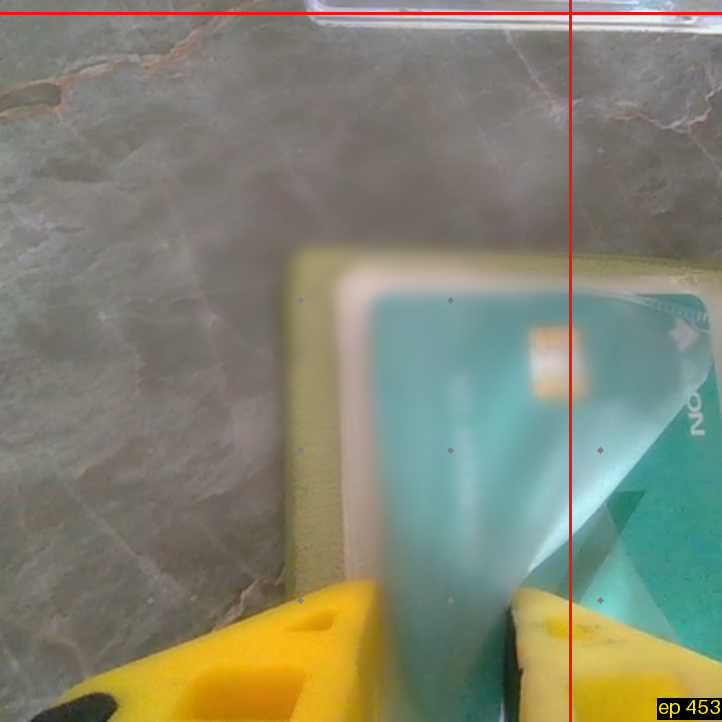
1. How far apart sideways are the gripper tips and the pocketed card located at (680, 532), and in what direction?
0.034 meters right
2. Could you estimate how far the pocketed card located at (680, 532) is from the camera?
Approx. 0.103 meters
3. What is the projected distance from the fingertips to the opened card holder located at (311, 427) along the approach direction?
Approx. 0.020 meters
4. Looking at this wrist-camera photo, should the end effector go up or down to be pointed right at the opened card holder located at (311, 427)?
Up
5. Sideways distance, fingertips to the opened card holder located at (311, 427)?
0.019 meters left
